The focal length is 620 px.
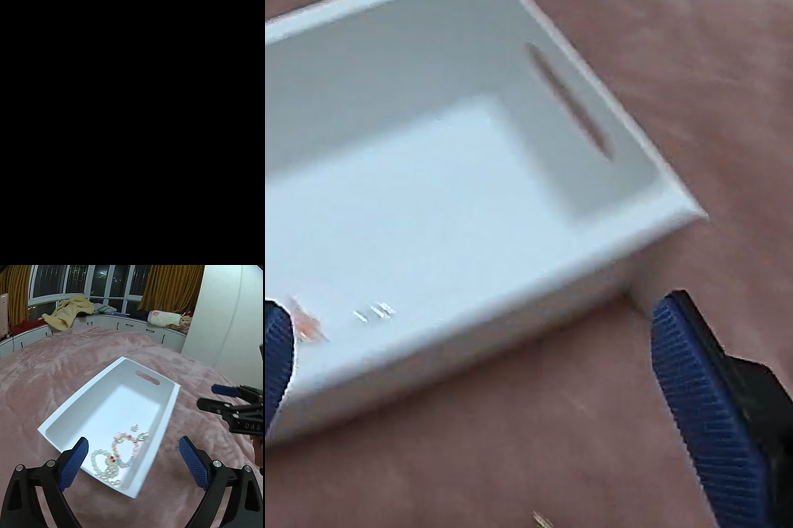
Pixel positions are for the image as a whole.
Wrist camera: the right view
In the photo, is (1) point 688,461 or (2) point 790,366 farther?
(2) point 790,366

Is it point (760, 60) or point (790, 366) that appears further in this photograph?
point (760, 60)

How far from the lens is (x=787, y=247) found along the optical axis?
1.102ft

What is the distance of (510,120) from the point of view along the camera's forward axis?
0.366 meters

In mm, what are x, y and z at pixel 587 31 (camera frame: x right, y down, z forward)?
(44, -165, 418)

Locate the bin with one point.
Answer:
[635, 169]

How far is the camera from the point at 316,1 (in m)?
0.423

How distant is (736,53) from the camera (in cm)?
41.7

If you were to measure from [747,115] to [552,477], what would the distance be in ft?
0.862

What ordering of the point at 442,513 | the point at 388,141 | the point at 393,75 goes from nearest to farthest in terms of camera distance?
the point at 442,513, the point at 393,75, the point at 388,141

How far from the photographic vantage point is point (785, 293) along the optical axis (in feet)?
1.052

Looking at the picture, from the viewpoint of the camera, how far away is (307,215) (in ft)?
1.100

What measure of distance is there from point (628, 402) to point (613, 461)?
3.1 centimetres

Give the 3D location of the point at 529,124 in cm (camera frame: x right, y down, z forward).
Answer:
(0.0, -7.9, 34.7)

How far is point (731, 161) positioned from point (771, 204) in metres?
0.038

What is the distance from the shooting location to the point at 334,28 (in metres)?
0.281

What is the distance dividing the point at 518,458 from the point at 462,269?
0.105 metres

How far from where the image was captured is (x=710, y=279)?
1.069 ft
